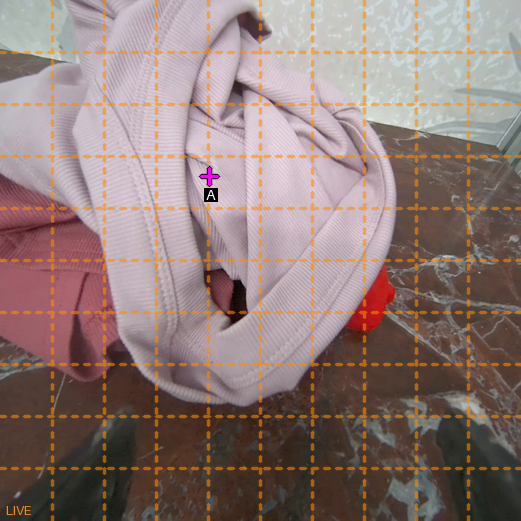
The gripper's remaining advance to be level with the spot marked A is 72 mm.
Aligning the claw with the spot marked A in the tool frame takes 30 mm to the left and 49 mm up.
